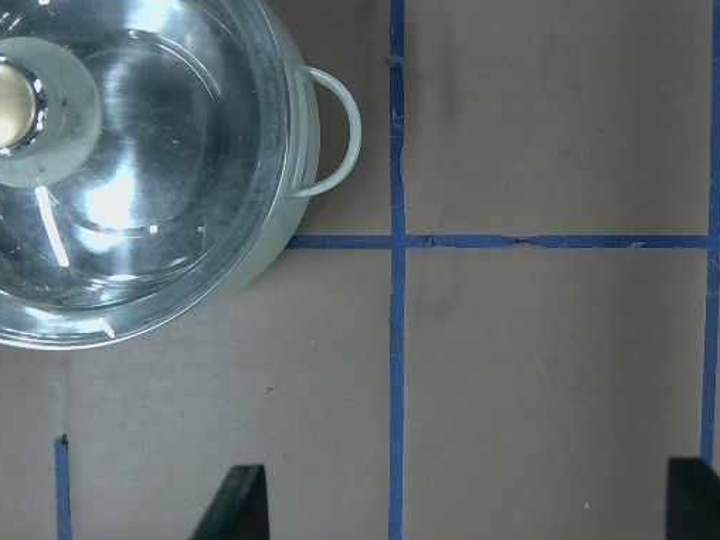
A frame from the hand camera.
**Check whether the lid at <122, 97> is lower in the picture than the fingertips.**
No.

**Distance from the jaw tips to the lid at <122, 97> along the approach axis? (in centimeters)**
Approx. 27.2 cm.

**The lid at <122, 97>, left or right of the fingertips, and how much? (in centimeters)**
19.8 cm left, more or less.

